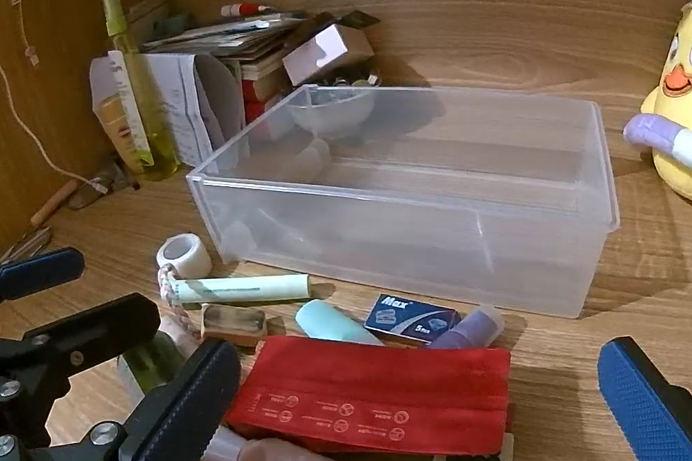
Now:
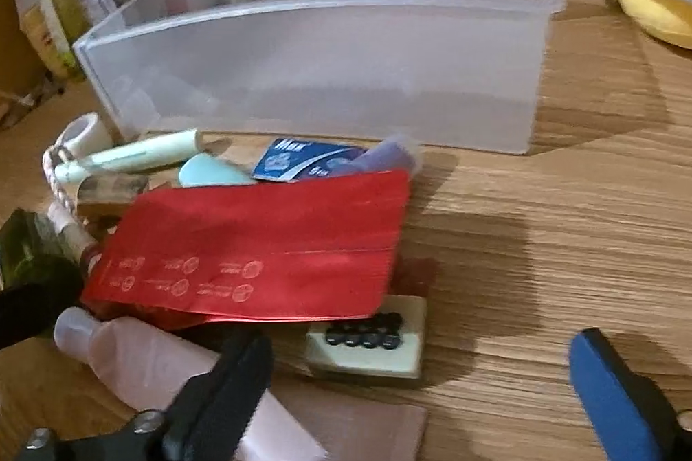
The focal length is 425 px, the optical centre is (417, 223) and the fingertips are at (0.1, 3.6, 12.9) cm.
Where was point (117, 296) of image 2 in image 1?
[274, 425]
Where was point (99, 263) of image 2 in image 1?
[245, 393]
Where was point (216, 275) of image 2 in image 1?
[371, 419]
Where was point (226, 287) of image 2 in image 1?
[382, 429]
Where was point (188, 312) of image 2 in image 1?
[349, 444]
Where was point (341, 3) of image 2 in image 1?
[441, 206]
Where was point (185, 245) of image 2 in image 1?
[335, 391]
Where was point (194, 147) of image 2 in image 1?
[306, 291]
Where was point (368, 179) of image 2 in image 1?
[480, 354]
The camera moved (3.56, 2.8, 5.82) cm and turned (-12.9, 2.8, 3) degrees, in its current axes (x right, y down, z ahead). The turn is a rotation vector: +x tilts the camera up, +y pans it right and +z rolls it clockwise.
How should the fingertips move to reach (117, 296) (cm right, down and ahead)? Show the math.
In image 1: (274, 425)
Lens distortion: too large to triangulate
Estimated depth ≈ 11.7 cm
Right of the camera ≈ -10.3 cm
Down from the camera ≈ 2.5 cm
From the fingertips = (right, down, depth) - fingertips = (-10.3, 2.5, 11.7) - (0.1, 3.6, 12.9) = (-10.4, -1.1, -1.2) cm
Between the fingers? no
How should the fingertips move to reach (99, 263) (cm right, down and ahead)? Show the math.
In image 1: (245, 393)
Lens distortion: too large to triangulate
Estimated depth ≈ 13.0 cm
Right of the camera ≈ -12.4 cm
Down from the camera ≈ 1.6 cm
From the fingertips = (right, down, depth) - fingertips = (-12.4, 1.6, 13.0) - (0.1, 3.6, 12.9) = (-12.5, -2.0, 0.1) cm
Between the fingers? no
